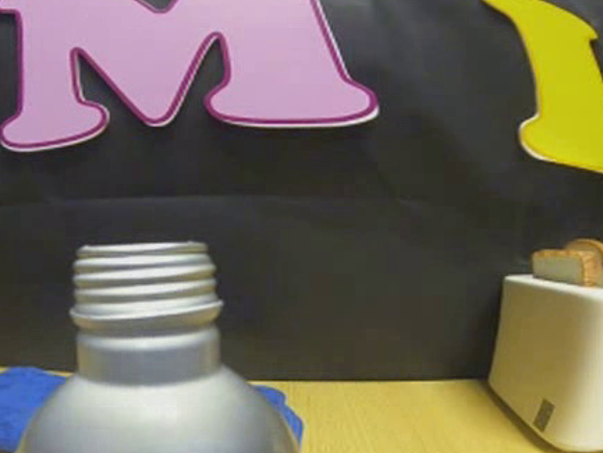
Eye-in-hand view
Question: closer one? the point at 191,328 / the point at 67,340
Answer in a sentence.
Answer: From the camera's viewpoint, the closer of the point at 191,328 and the point at 67,340 is the point at 191,328.

Question: How far does the camera sit from the point at 131,106? Roughly is fine. Tell me briefly.
Answer: The scene depth at the point at 131,106 is 35 centimeters.

Question: Please give distance of the point at 41,252 from the point at 131,106. Roughly is fine. Answer in a sentence.
Answer: A straight line from the point at 41,252 to the point at 131,106 would be 19 centimeters long.

Question: Depth reading at the point at 50,103? Roughly is fine. Answer in a sentence.
Answer: The point at 50,103 has a depth from the camera of 33 centimeters.

Question: What distance is the point at 41,252 from the camera at? Roughly is fine. Answer in a sentence.
Answer: Measured from the camera, the point at 41,252 is 36 centimeters away.

Question: Kindly provide the distance between the point at 191,328 and the point at 50,103. Roughly is fine. Answer in a sentence.
Answer: The 3D distance between the point at 191,328 and the point at 50,103 comes to 36 centimeters.

